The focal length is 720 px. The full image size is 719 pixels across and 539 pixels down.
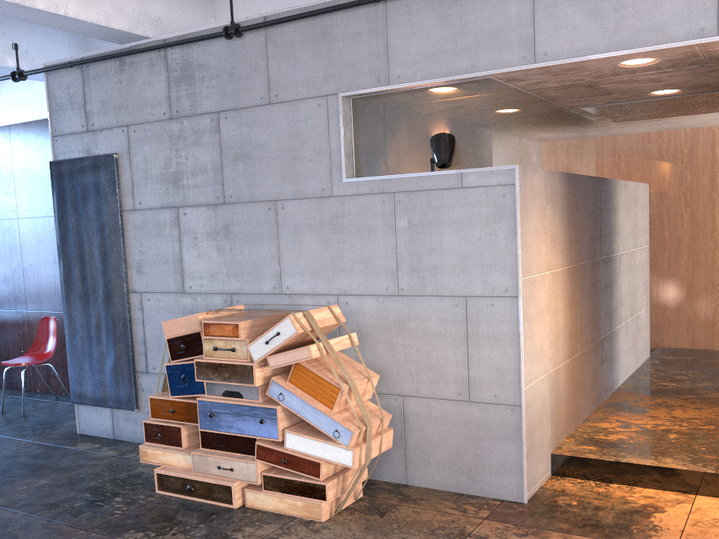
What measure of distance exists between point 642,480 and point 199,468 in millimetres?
2996

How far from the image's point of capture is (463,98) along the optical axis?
15.3ft

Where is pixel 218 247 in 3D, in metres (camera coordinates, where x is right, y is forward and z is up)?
(-1.10, 5.74, 0.17)

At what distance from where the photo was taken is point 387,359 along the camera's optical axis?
498cm

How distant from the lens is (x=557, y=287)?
16.7ft

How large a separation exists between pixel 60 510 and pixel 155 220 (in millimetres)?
2360

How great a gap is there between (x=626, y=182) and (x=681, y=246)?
1.94 m

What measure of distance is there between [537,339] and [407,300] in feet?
2.96

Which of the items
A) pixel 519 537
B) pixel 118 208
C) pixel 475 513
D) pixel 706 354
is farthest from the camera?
pixel 706 354

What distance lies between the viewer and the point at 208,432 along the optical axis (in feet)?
16.4

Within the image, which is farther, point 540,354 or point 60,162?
point 60,162

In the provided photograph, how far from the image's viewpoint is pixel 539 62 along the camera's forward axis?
426 cm

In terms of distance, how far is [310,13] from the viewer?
4.98m

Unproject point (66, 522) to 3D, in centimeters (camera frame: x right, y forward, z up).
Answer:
(-188, 471, -163)

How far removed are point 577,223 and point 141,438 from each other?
4144 millimetres

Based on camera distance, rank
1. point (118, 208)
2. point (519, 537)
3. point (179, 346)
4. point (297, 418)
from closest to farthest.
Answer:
point (519, 537) < point (297, 418) < point (179, 346) < point (118, 208)

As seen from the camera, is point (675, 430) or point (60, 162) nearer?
point (675, 430)

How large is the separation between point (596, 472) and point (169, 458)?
2.99 meters

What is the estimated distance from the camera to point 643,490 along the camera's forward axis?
459 cm

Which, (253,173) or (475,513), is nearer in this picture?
(475,513)

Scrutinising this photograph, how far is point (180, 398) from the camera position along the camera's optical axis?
16.9ft

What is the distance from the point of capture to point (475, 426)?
466 cm

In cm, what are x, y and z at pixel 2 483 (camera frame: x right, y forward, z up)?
(-269, 557, -162)
